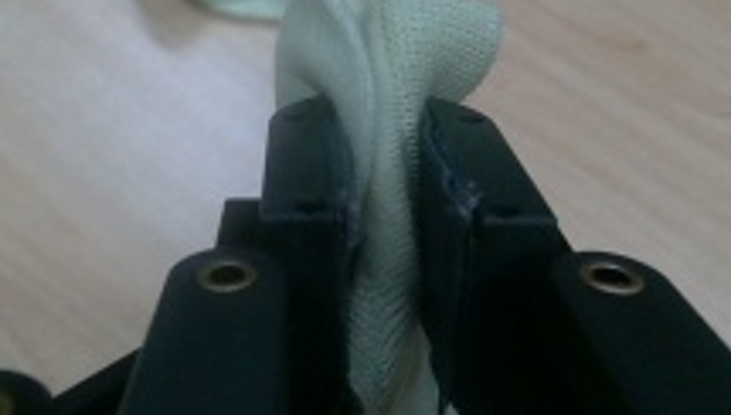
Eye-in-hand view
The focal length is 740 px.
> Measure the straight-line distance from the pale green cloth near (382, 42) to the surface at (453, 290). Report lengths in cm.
My estimate is 3.8 cm.
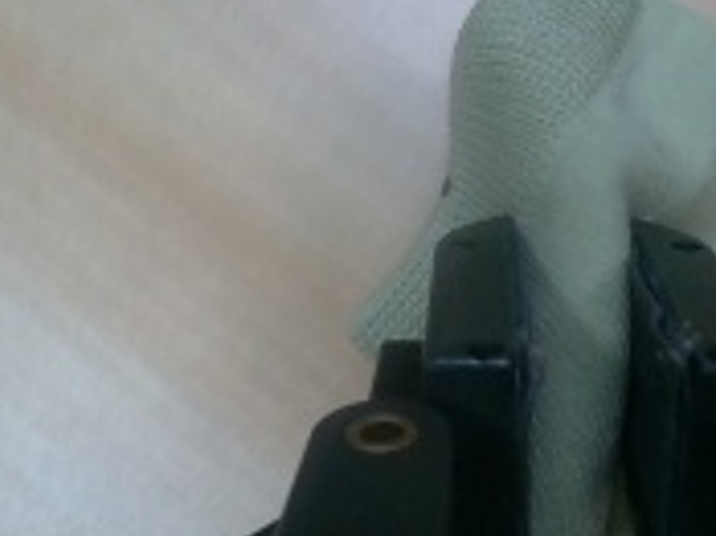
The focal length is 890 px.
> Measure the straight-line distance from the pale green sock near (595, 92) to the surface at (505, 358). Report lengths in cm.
My estimate is 4.5 cm.
